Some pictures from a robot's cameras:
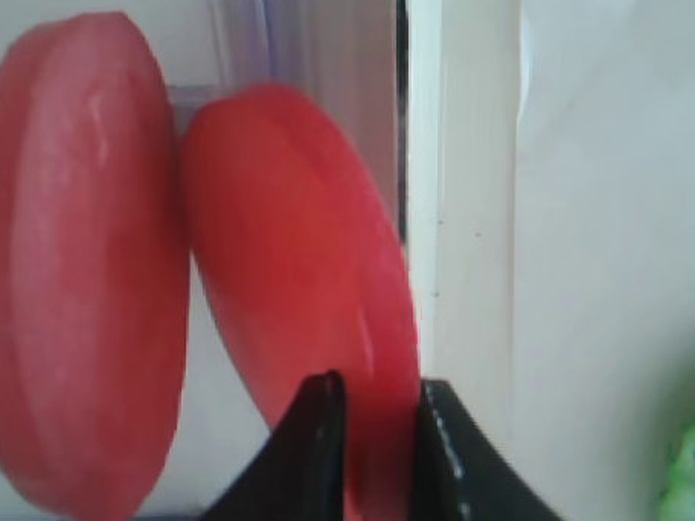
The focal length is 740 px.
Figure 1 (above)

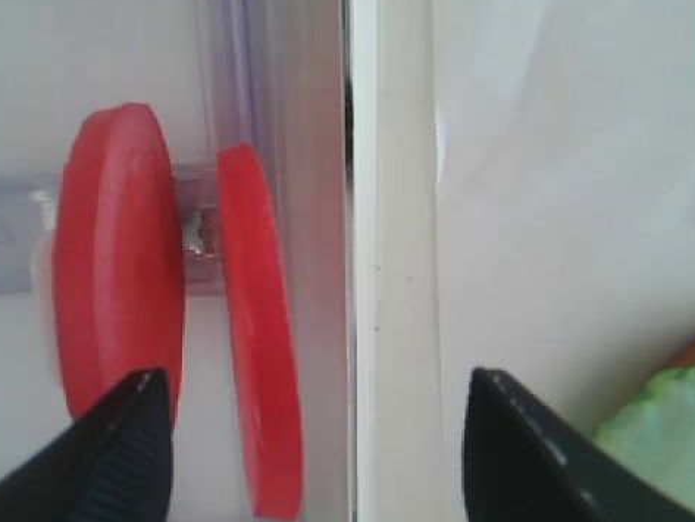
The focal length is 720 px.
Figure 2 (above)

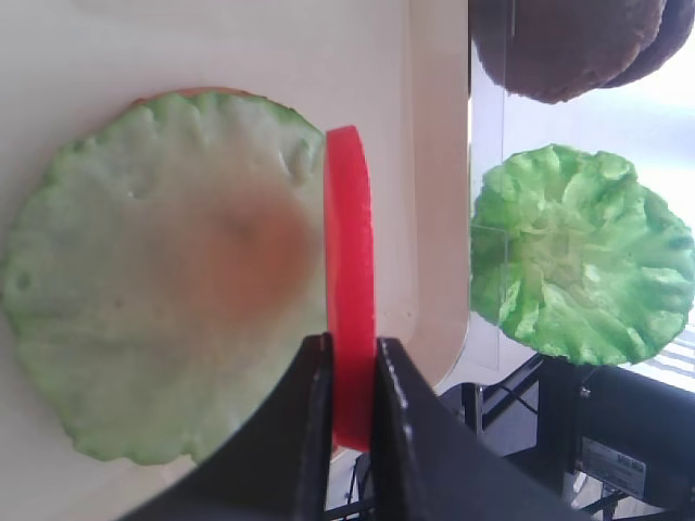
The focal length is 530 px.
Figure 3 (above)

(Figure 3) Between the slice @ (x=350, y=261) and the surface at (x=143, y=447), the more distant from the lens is the surface at (x=143, y=447).
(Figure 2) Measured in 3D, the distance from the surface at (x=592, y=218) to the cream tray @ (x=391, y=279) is 60 mm.
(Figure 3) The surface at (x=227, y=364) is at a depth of 170 mm.
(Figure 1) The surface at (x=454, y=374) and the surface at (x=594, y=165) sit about 66 mm from each other.
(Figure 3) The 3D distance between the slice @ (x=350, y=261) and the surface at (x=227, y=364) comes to 90 mm.
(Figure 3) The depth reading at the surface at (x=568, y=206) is 265 mm.
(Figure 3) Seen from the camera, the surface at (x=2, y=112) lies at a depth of 135 mm.
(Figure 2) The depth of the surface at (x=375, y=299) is 217 mm.
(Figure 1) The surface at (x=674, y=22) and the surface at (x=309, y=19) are 73 mm apart.
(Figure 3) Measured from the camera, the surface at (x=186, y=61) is 163 mm away.
